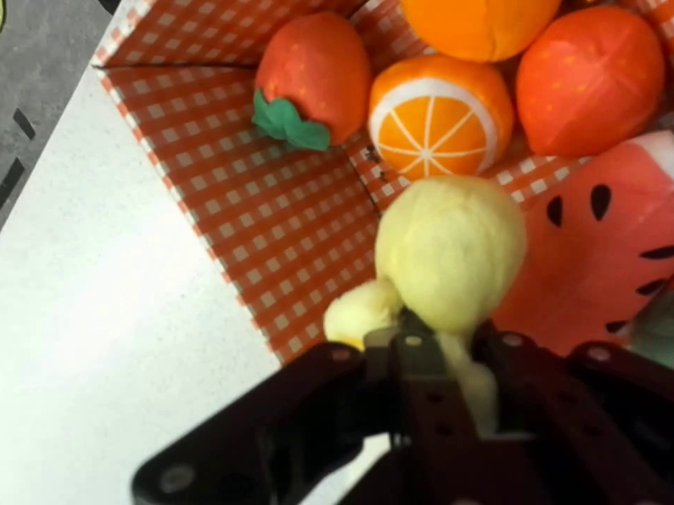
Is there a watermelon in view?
yep
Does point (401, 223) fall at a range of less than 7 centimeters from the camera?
nope
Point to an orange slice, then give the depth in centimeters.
(439, 119), 18.6 centimeters
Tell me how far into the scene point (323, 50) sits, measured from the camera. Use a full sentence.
From where the picture was taken, point (323, 50) is about 19.0 centimeters away.
